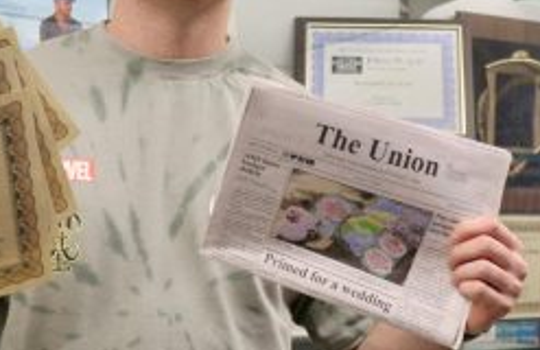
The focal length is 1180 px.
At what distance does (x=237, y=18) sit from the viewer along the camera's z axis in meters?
1.95

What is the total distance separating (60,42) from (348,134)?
37 centimetres

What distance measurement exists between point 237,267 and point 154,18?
1.00ft

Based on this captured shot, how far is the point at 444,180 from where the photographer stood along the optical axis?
1.25 meters

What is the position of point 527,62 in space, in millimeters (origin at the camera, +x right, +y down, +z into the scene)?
(484, -212, 2185)

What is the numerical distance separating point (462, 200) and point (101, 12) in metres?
0.76

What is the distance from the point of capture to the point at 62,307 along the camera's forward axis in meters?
1.25

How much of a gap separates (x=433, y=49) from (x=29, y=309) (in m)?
1.02

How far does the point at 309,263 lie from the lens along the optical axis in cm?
126

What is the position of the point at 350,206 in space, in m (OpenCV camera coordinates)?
(0.09, 0.03, 1.27)

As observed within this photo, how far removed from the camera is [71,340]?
1.24 m

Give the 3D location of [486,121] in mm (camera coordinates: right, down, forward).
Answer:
(392, -97, 2115)

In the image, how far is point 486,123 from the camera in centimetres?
211

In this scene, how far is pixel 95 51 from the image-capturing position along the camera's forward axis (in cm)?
135

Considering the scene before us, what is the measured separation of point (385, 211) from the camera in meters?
1.27

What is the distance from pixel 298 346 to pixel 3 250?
2.28 feet

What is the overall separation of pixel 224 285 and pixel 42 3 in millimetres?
666

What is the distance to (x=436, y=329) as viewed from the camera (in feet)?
4.10
